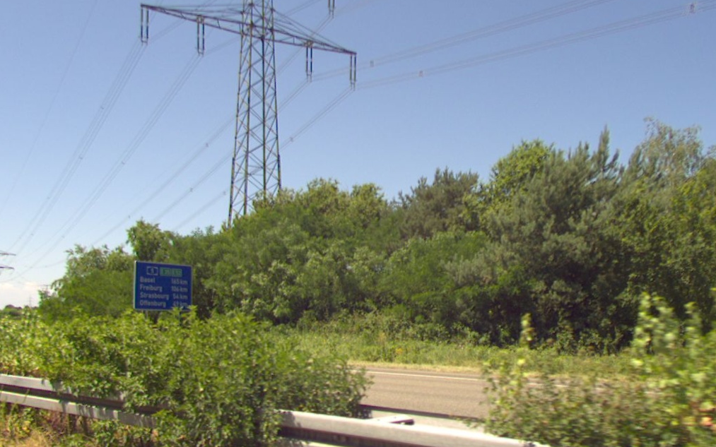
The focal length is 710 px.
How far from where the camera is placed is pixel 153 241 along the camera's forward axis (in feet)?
172

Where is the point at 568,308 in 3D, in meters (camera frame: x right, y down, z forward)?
(8.50, 3.36, 28.53)

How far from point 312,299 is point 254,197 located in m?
20.6

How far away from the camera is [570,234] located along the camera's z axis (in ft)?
97.4

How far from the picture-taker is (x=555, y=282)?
29063mm

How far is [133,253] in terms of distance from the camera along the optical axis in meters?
52.5

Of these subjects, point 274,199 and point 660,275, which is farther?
point 274,199

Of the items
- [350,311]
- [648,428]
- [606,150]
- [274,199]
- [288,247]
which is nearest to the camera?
[648,428]

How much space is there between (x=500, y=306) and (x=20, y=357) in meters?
24.5

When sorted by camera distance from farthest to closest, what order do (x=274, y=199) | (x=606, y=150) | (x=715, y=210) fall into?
(x=274, y=199), (x=606, y=150), (x=715, y=210)

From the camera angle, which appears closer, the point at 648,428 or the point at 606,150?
the point at 648,428

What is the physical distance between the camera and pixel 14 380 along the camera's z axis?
23.9 ft

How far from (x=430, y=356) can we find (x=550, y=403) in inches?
956

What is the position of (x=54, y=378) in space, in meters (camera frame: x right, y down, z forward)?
(-3.34, 1.65, 7.51)

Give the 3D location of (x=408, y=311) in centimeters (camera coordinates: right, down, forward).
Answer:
(242, 410, 3358)

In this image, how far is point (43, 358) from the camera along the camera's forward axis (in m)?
6.82

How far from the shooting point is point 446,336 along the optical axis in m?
30.8

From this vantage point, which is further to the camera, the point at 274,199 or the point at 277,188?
the point at 277,188

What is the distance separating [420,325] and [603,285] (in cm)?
905

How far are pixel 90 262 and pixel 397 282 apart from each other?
30526 millimetres

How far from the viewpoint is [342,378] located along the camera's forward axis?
505 cm

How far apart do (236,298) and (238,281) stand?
1.95 m

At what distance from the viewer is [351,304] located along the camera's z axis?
1479 inches
